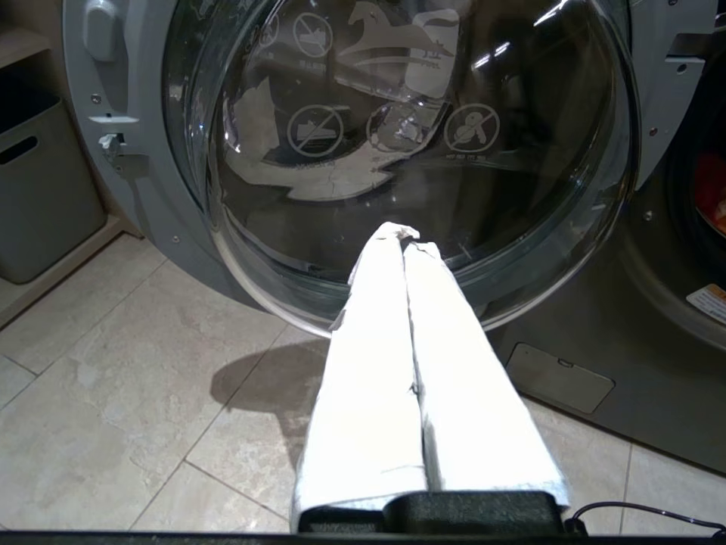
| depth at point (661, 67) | 0.417 metres. |
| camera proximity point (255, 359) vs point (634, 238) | Point (634, 238). |
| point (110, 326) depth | 0.928 metres. |
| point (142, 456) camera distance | 0.763 metres. |
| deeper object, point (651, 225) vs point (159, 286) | Point (159, 286). |
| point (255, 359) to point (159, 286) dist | 0.277 metres. |
